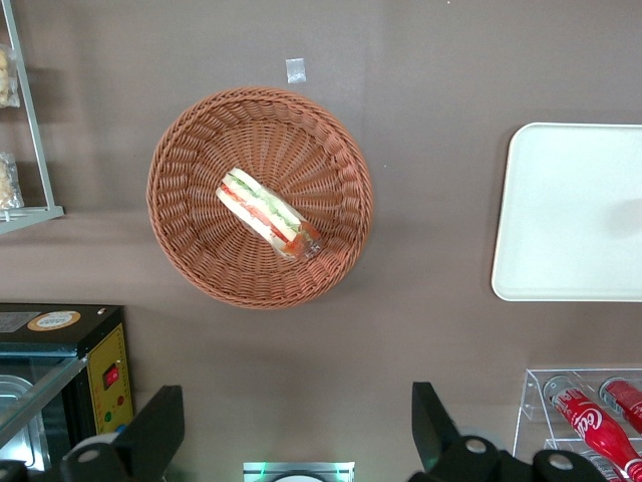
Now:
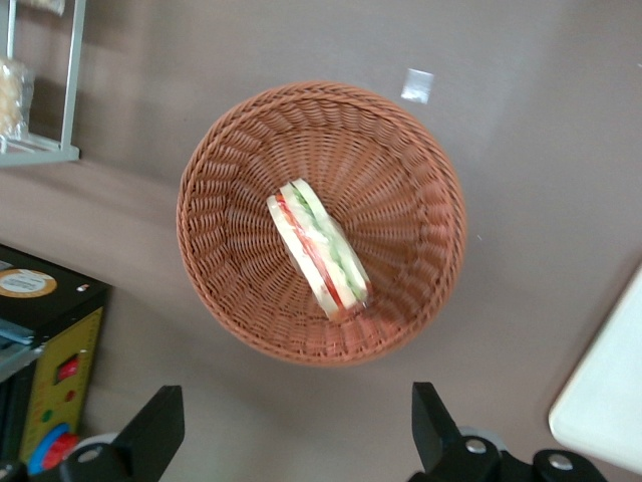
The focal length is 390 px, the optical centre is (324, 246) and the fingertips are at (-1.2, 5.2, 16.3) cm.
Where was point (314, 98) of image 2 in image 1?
[220, 105]
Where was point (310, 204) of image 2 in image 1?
[246, 182]
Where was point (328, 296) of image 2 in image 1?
[276, 238]
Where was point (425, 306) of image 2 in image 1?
[359, 229]
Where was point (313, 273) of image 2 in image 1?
[262, 228]
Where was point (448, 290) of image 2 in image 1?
[369, 209]
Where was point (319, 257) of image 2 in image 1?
[262, 215]
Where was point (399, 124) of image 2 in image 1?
[287, 101]
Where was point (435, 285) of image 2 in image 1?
[360, 210]
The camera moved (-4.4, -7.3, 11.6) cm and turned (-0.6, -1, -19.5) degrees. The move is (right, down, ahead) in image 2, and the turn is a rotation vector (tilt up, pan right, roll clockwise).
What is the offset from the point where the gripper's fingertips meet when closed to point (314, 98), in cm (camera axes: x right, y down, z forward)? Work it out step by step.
Match in image 1: (220, 105)
Lens distortion: small
With the camera's turn undone = (220, 105) rotated by (0.6, 1, 19.5) degrees = (280, 75)
Parallax in x = 280 - 314 = -34 px
Pixels from centre = 280 - 324 = -44 px
Depth = (focal length * move right - pixels from centre * move ahead) / parallax = (390 * (-4.4) - (-44) * 11.6) / (-34) = (-1716 - (-510.4)) / (-34) = -1205.6 / (-34) = 35.5 cm
Right of the camera = (x - centre x) * depth / focal length = (314 - 324) * 35.5 / 390 = -0.9 cm
Down from the camera = (y - centre y) * depth / focal length = (98 - 246) * 35.5 / 390 = -13.5 cm
From the fingertips = (right, down, depth) - fingertips = (-0.9, -13.5, 35.5) - (-1.2, 5.2, 16.3) = (0.3, -18.7, 19.2) cm
Would closing now pinch that exact spot? no
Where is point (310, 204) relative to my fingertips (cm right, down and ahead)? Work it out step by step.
Match in image 1: (246, 182)
Lens distortion: small
With the camera's turn undone = (246, 182) rotated by (0.6, 1, 19.5) degrees = (279, 157)
Parallax in y = 157 - 204 = -47 px
Pixels from centre = 157 - 246 = -89 px
Depth = (focal length * move down - pixels from centre * move ahead) / parallax = (390 * (-7.3) - (-89) * 11.6) / (-47) = (-2847 - (-1032.4)) / (-47) = -1814.6 / (-47) = 38.6 cm
Right of the camera = (x - centre x) * depth / focal length = (310 - 324) * 38.6 / 390 = -1.4 cm
Down from the camera = (y - centre y) * depth / focal length = (204 - 246) * 38.6 / 390 = -4.2 cm
From the fingertips = (right, down, depth) - fingertips = (-1.4, -4.2, 38.6) - (-1.2, 5.2, 16.3) = (-0.2, -9.4, 22.3) cm
Would closing now pinch that exact spot? no
